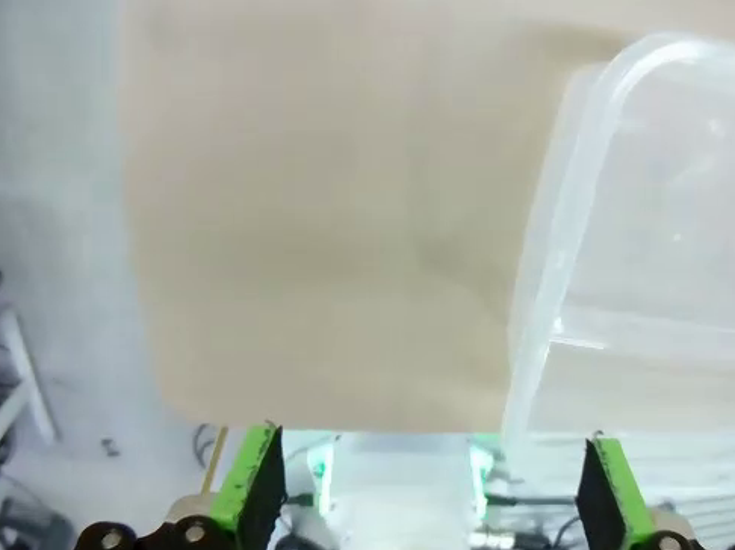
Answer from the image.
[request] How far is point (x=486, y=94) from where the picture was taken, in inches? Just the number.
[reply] 10.2
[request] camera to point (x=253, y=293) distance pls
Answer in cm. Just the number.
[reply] 30.9
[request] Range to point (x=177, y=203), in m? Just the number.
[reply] 0.286
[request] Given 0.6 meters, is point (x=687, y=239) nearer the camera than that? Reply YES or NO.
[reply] YES.
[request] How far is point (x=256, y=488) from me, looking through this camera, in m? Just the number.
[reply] 0.117
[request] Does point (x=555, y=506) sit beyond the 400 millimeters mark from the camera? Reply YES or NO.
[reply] YES.
